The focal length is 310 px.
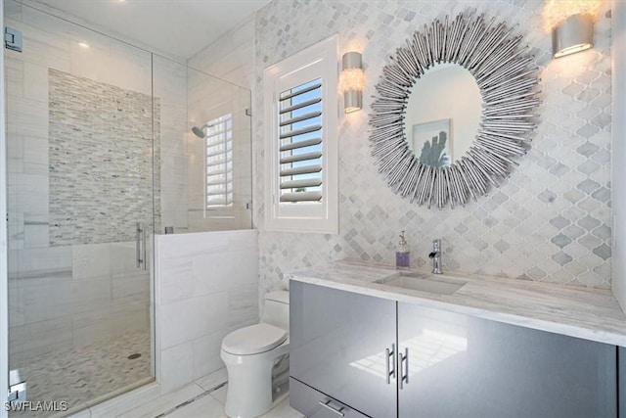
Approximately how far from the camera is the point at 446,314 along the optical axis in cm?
113

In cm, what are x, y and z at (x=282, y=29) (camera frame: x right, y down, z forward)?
(-25, -144, 252)

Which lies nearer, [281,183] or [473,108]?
[473,108]

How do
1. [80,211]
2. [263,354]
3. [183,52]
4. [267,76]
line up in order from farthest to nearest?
[183,52]
[267,76]
[80,211]
[263,354]

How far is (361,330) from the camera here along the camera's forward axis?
1375 mm

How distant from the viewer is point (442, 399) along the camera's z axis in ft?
3.76

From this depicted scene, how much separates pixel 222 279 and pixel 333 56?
1.84 m

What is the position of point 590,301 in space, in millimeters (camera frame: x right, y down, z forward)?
(983, 326, 1108)

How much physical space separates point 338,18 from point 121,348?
9.01 ft

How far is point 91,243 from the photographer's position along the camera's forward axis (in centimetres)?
232

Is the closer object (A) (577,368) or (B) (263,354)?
(A) (577,368)

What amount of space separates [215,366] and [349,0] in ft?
9.12

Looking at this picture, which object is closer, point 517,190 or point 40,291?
point 517,190

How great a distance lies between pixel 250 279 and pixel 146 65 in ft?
6.23

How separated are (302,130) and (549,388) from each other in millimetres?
1950

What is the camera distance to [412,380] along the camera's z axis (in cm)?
122

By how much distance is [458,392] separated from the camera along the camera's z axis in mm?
1106

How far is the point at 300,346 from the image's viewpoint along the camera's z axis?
1.64 metres

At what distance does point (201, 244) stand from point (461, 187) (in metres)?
1.79

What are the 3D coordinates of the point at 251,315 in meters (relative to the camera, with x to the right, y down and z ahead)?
(-0.53, 0.92, 2.70)

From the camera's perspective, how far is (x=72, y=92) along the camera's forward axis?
7.47 ft

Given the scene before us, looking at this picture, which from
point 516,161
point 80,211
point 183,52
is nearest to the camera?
point 516,161

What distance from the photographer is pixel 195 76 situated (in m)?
2.76
